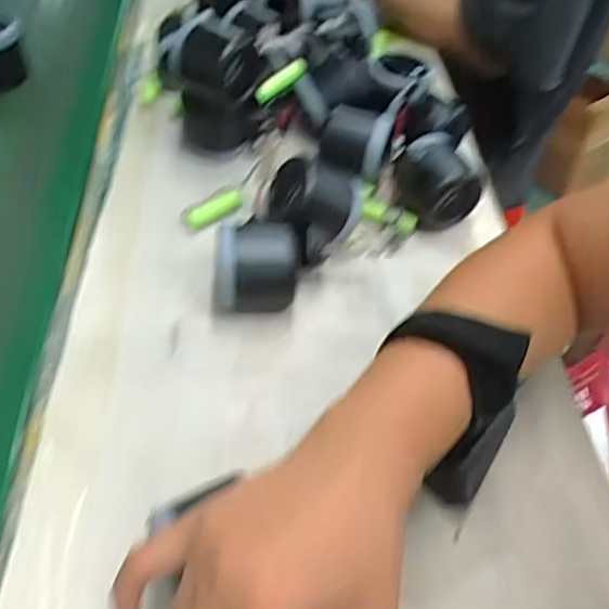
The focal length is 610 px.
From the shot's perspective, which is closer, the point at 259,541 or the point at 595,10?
the point at 259,541

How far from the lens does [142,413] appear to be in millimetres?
386

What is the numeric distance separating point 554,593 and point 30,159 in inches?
27.90

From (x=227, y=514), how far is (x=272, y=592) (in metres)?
0.035

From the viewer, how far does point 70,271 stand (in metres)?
0.479

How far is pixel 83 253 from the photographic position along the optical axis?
0.474m

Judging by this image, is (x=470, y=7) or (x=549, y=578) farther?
(x=470, y=7)

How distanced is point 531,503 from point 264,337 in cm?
19.6

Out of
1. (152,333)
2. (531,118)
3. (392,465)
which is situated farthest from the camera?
(531,118)

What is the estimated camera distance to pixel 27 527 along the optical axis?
32.5cm

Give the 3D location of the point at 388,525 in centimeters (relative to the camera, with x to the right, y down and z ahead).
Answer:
(3.5, 9.2, 25.6)

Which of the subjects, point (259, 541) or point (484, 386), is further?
point (484, 386)

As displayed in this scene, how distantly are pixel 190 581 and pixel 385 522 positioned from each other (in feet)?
0.269

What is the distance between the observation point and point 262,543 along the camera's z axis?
0.757ft

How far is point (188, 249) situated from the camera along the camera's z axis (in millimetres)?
470

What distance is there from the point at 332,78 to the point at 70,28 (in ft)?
2.310

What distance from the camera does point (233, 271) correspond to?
1.338 feet

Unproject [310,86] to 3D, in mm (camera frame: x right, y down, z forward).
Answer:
(5, -193, 540)

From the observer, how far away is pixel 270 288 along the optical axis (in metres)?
0.418

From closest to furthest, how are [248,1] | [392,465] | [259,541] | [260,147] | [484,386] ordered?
[259,541], [392,465], [484,386], [260,147], [248,1]

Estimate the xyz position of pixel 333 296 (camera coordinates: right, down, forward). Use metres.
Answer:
(0.021, -0.006, 0.456)

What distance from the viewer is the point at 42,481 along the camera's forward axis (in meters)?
0.342

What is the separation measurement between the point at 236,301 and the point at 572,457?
0.235 m
